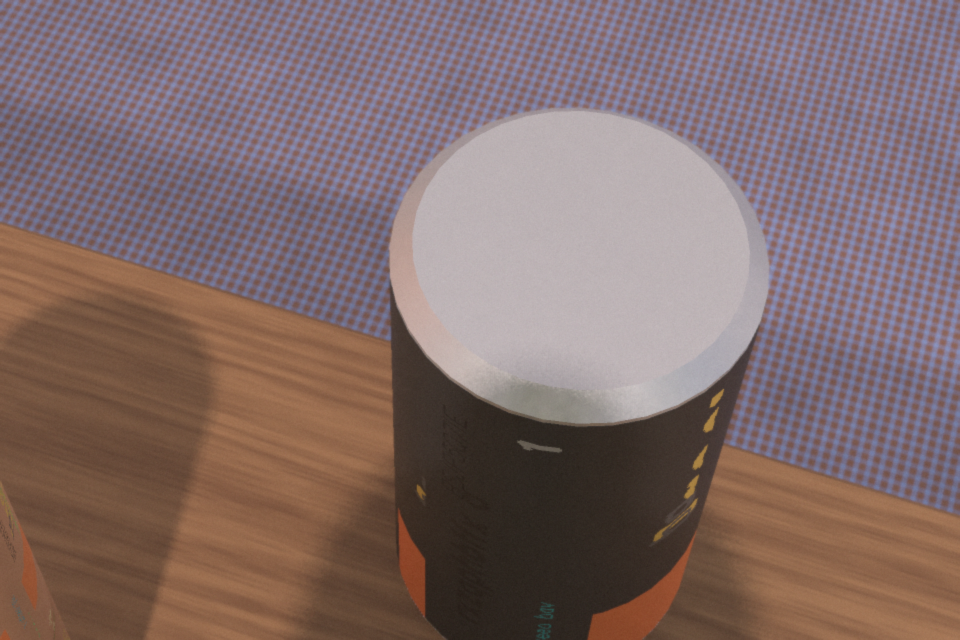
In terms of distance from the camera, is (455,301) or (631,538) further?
(631,538)

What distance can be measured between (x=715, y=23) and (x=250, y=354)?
4.140ft

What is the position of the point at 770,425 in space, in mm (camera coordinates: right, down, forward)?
(231, 84, 1409)

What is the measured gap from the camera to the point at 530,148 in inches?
12.38

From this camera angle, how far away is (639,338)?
0.29 meters

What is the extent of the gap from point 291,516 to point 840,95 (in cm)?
126.1

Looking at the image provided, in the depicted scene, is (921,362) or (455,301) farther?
(921,362)

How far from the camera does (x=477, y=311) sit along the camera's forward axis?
29.6 cm

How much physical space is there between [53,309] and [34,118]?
3.812ft

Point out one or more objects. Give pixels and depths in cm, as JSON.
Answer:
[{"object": "can", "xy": [564, 370], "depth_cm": 29.0}]

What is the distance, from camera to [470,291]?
29.8cm

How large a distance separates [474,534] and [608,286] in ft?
0.21

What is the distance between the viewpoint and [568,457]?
0.30 m

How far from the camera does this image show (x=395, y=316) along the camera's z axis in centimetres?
30.6

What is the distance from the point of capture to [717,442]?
32.6 cm

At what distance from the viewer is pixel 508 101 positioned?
1.58 metres

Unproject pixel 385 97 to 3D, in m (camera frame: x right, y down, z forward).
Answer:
(-0.084, -0.198, 1.574)

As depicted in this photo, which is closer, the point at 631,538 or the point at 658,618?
the point at 631,538
